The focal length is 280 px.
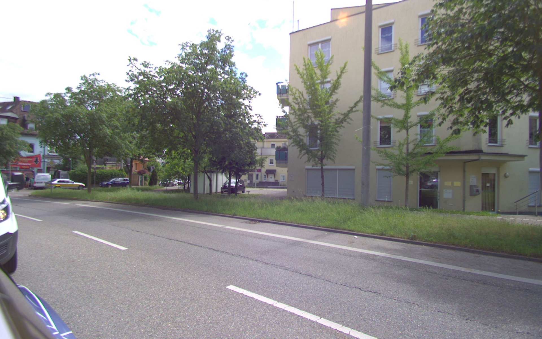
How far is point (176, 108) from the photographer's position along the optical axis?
11366 mm

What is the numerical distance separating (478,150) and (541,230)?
8.65 m

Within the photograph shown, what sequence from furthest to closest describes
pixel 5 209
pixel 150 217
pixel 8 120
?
pixel 8 120, pixel 150 217, pixel 5 209

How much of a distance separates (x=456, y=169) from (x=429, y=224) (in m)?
9.50

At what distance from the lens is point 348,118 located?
656 inches

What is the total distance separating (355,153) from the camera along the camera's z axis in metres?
18.3

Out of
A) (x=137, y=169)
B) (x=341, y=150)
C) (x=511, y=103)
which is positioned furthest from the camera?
(x=137, y=169)

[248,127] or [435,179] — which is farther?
[435,179]

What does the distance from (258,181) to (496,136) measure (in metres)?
38.7

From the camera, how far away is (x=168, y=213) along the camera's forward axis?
12298 millimetres

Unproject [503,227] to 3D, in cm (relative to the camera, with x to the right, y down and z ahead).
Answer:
(591, 144, 704)

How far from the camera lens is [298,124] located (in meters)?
16.9

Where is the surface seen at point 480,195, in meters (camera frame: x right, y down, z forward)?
(11.59, 1.43, 15.23)

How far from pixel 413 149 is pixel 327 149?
167 inches

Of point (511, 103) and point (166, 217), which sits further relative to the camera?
point (166, 217)

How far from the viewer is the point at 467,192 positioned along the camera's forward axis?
49.6 feet

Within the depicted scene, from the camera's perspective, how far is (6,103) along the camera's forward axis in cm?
4387

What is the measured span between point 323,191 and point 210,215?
7.27 m

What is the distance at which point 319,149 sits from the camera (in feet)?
53.9

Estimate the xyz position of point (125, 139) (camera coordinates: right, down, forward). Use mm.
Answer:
(-11122, -2182, 22116)

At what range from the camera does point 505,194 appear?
50.8 feet

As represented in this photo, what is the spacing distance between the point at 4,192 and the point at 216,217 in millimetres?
7389

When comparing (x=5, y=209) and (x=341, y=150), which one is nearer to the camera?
(x=5, y=209)
